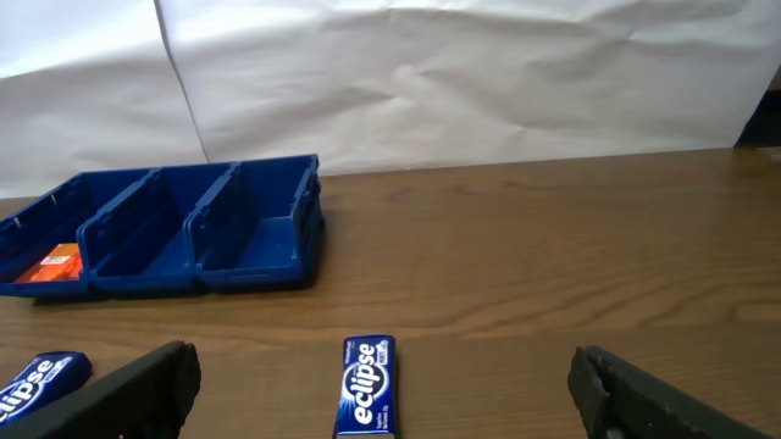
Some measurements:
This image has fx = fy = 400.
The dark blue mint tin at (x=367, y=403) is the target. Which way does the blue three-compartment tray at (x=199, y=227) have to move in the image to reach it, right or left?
Right

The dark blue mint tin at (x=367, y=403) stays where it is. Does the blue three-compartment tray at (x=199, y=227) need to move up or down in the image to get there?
Down

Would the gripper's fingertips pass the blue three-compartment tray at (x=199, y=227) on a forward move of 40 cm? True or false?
True

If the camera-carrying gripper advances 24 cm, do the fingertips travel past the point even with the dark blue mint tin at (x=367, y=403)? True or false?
True

